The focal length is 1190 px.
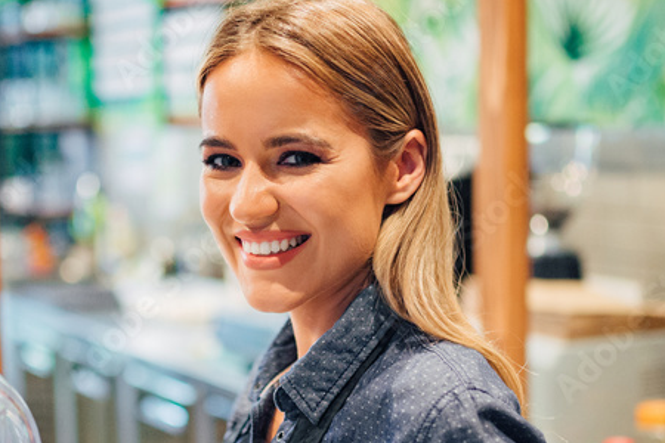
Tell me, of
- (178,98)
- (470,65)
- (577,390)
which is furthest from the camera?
(178,98)

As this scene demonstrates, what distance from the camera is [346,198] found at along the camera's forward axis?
1224 mm

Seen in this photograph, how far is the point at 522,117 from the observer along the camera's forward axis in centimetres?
269

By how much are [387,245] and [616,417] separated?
73.7 inches

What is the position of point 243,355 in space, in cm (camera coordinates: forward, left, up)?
(390, 30, -44)

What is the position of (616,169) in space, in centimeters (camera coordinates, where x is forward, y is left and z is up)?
(344, -81, 15)

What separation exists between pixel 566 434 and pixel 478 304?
16.1 inches

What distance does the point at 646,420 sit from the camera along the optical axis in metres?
2.77

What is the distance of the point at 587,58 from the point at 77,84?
3601 mm

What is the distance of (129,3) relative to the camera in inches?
240

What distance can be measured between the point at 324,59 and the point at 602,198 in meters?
2.42

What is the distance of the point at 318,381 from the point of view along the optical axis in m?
1.24

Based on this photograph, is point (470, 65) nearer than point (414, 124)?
No

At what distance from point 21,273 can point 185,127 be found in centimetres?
114

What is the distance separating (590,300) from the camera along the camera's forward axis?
311 cm

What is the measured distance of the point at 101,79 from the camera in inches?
249

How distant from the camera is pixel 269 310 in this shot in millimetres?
1265

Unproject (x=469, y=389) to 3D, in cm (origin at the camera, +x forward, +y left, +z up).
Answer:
(113, -13, -16)

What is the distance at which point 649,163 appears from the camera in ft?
11.0

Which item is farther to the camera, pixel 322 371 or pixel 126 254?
pixel 126 254

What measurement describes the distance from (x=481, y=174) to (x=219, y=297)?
208 cm

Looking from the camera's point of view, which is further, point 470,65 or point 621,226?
point 470,65

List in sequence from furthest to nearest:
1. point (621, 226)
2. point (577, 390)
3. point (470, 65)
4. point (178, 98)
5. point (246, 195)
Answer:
point (178, 98) → point (470, 65) → point (621, 226) → point (577, 390) → point (246, 195)
